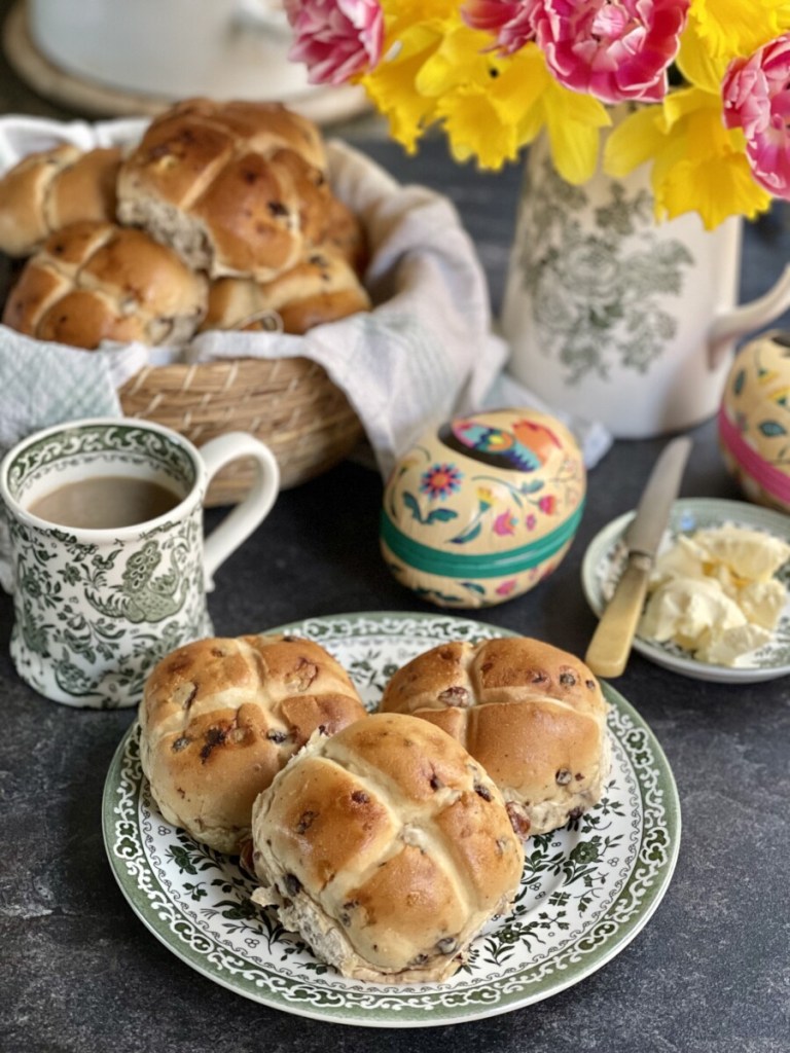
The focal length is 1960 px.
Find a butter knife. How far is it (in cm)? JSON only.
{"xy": [638, 563], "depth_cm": 92.0}
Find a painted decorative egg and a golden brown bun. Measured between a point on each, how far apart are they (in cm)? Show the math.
Painted decorative egg: pixel (482, 507), depth ~ 89.7 cm
Golden brown bun: pixel (386, 849), depth ~ 71.5 cm
Offset across the image ~ 13.5 cm
Depth offset = 89.7 - 71.5 = 18.2 cm
Straight-line distance = sqrt(offset across the image**2 + depth offset**2) = sqrt(13.5**2 + 18.2**2) = 22.7 cm
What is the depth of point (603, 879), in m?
0.773
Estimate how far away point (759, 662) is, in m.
0.892
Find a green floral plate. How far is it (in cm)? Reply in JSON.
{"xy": [503, 958], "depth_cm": 74.1}
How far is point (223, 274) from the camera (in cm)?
96.6
